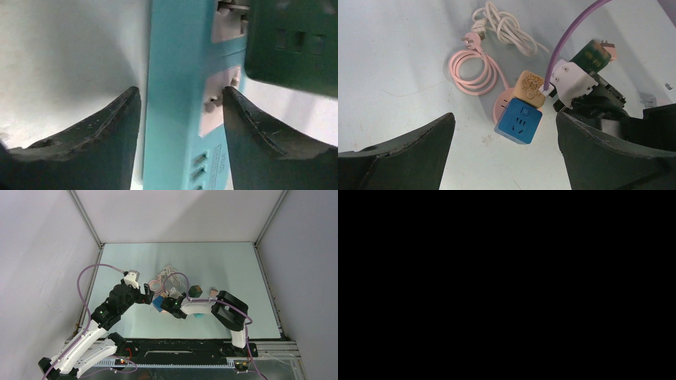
remaining gripper advance to the teal power strip @ (177, 21) in centimeters?
1.0

Can you confirm the jaws are lined up with the teal power strip @ (177, 21) to within 3 centimetres? True or false?
false

